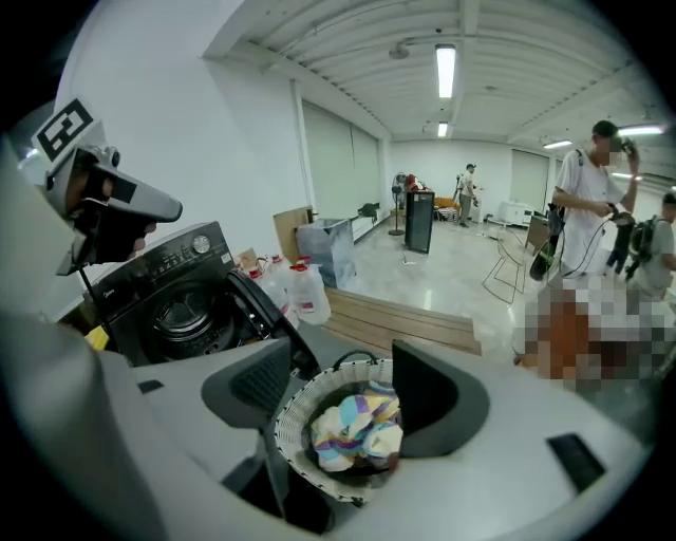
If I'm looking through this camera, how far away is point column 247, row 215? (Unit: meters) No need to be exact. I'd estimate 1.35 m.
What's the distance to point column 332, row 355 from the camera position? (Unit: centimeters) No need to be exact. Point column 332, row 355 sits about 77 cm away.
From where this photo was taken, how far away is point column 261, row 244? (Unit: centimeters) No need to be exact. Point column 261, row 244 sits about 153 cm away.
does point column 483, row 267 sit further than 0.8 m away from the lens Yes
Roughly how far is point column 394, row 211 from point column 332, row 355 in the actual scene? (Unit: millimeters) Roughly 5083 mm.
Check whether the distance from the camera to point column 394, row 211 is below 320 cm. No
